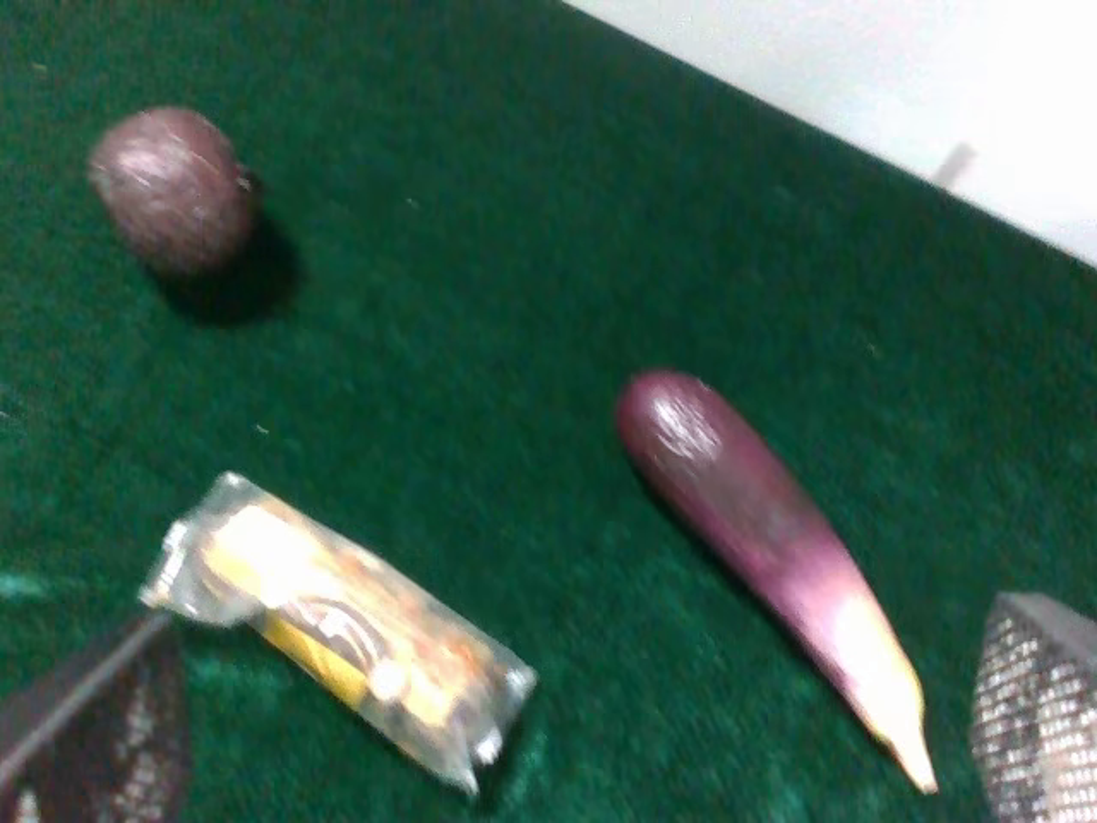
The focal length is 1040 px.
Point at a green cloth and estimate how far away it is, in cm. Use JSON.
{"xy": [527, 213], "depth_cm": 45.5}
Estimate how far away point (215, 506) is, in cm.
36.9
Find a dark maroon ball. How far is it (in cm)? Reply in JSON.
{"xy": [173, 187], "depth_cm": 37.3}
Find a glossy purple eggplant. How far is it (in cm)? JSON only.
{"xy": [695, 450], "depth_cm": 37.8}
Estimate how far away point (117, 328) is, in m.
0.41
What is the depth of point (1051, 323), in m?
0.47
